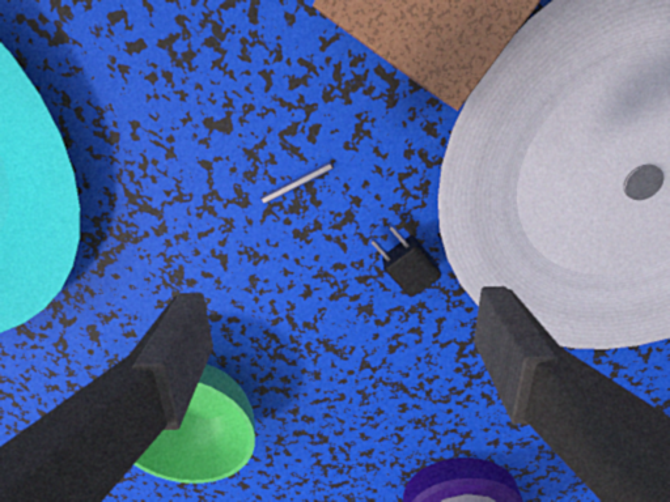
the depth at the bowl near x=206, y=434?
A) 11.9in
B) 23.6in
A)
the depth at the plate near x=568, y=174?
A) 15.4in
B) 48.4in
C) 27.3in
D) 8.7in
D)
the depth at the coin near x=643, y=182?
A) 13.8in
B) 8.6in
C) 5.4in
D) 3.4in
B)
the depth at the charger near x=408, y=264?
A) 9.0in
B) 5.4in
A)
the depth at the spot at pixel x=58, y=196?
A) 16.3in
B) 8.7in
B)
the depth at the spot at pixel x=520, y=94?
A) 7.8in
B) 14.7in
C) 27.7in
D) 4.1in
A)
